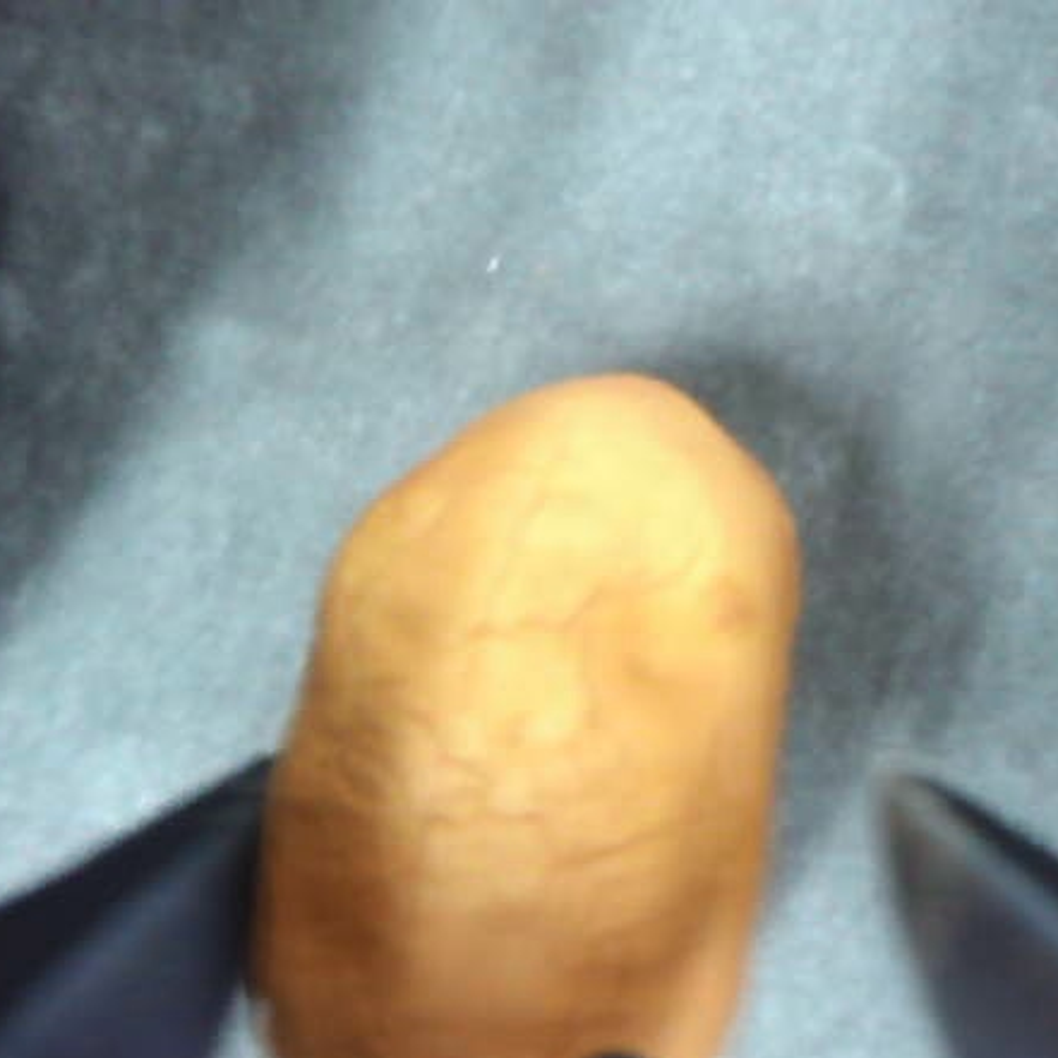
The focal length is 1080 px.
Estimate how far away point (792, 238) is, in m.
0.15
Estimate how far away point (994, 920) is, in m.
0.10
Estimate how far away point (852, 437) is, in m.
0.15
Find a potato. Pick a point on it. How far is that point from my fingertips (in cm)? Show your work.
Where the fingertips would meet: pixel (601, 780), depth ≈ 13.4 cm
Potato: pixel (531, 744), depth ≈ 10.1 cm
Forward = object depth - fingertip depth = 10.1 - 13.4 = -3.3 cm
Right of the fingertips ≈ -0.7 cm
Down from the fingertips ≈ -1.0 cm
Total distance = sqrt(forward^2 + right^2 + down^2) = sqrt((-3.3)^2 + (-0.7)^2 + (-1.0)^2) = 3.5 cm
